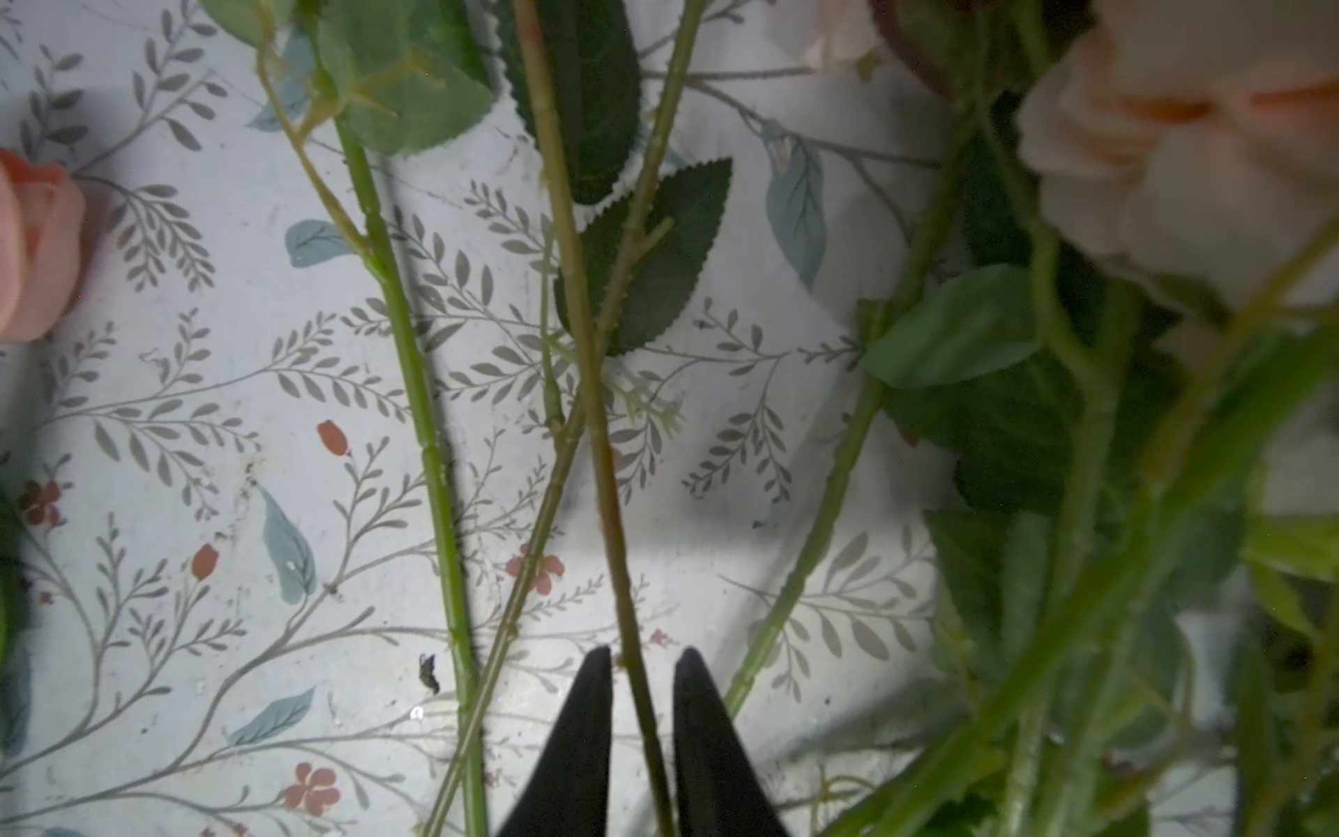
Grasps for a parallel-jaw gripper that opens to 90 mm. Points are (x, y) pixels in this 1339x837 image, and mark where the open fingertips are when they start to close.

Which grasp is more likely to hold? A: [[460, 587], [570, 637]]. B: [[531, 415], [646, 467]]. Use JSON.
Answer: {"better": "A", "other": "misses"}

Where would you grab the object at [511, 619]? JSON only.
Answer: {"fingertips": [[465, 601], [557, 642]]}

